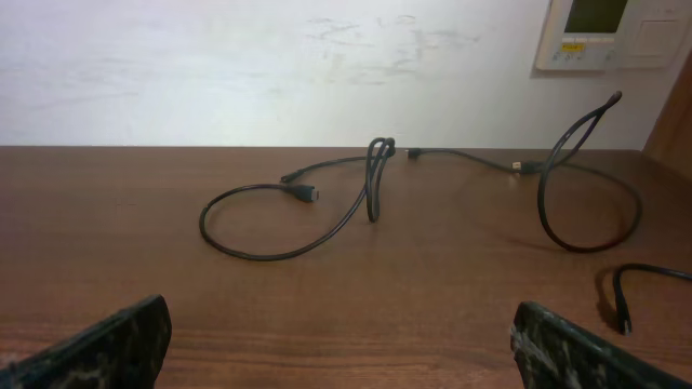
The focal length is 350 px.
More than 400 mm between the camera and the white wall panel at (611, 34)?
yes
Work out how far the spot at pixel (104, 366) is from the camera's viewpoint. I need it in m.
0.070
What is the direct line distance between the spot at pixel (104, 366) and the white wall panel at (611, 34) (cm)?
70.5
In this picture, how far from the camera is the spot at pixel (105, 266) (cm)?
35.5
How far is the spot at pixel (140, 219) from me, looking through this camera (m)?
0.428
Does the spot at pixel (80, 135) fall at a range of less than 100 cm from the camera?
yes
